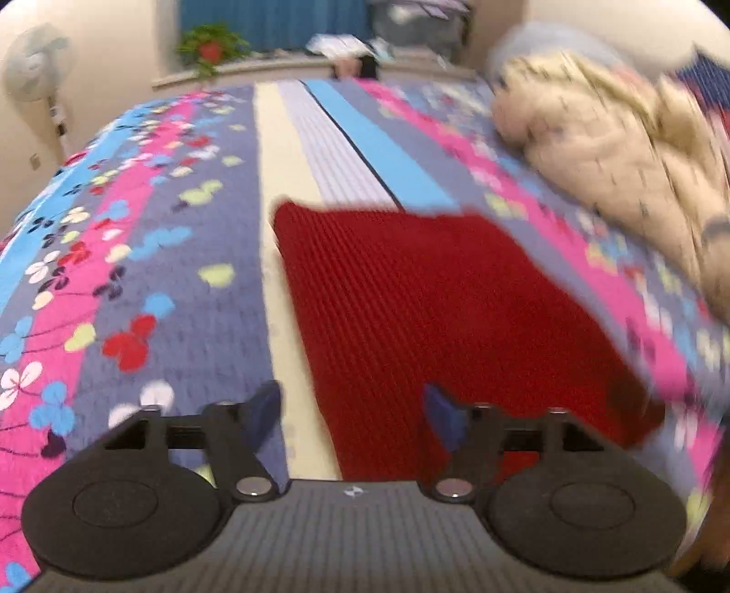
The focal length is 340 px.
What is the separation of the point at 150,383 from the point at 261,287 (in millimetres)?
151

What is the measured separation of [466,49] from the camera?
5.431ft

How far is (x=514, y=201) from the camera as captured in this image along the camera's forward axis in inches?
21.90

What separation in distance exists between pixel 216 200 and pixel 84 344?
0.30 meters

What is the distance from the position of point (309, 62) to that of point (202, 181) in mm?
1521

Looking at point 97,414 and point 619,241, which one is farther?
point 619,241

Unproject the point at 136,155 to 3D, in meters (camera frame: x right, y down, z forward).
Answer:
(-0.525, -0.356, 0.631)

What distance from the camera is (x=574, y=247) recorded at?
468mm

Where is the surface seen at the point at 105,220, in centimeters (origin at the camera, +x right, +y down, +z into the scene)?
(-42.0, -14.1, 44.1)

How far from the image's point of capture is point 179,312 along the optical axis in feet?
1.04

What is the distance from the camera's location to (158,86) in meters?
1.35

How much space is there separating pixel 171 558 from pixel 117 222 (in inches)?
22.00

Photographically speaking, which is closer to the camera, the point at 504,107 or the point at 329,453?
the point at 329,453

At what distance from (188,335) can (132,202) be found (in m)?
0.35

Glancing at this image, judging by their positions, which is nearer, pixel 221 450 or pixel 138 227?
pixel 221 450

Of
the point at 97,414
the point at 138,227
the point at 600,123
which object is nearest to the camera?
the point at 97,414

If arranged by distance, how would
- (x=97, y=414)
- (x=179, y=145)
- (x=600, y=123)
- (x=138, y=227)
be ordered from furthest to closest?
1. (x=179, y=145)
2. (x=600, y=123)
3. (x=138, y=227)
4. (x=97, y=414)

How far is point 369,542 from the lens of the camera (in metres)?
0.05

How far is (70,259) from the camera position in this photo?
369 mm

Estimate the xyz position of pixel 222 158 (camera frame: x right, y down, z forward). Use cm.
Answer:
(-26.4, -28.8, 59.4)

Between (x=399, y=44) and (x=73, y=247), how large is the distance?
2088 mm

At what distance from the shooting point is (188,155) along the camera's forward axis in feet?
2.01

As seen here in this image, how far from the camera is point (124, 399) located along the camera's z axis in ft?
0.79
